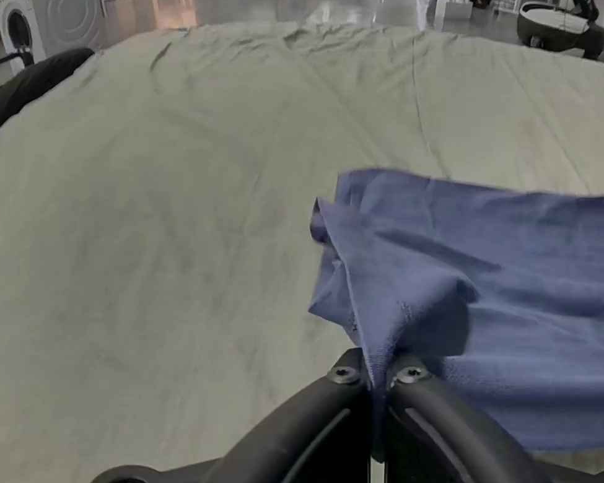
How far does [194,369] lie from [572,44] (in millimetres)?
2852

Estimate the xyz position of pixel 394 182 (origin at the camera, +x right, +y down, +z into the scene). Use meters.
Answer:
(0.096, -0.062, 0.356)

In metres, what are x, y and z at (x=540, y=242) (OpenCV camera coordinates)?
(0.230, 0.006, 0.290)

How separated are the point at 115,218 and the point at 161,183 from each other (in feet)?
0.229

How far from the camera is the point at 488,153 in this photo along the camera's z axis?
40.4cm

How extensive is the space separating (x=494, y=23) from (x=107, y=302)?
11.523 ft

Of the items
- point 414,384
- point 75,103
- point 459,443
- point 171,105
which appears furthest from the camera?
point 75,103

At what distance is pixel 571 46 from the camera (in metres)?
1.723

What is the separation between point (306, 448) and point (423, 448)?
0.027 metres

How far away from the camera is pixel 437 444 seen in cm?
6.5

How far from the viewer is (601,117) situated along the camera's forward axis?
0.460m

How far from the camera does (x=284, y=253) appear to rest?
0.325m

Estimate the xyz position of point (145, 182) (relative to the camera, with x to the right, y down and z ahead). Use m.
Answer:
(-0.195, -0.066, 0.412)

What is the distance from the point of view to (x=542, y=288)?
0.247 metres

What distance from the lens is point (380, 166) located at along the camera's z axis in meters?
0.384

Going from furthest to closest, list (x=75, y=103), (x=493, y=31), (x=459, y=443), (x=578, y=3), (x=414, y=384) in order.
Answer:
(x=493, y=31) > (x=578, y=3) > (x=75, y=103) > (x=414, y=384) > (x=459, y=443)

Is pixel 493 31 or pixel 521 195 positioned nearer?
pixel 521 195

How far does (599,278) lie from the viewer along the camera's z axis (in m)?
0.246

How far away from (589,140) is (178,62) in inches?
32.09

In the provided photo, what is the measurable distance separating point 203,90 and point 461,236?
488 millimetres

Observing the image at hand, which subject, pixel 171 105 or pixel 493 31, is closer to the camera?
pixel 171 105

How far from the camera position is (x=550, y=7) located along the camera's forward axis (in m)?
1.747
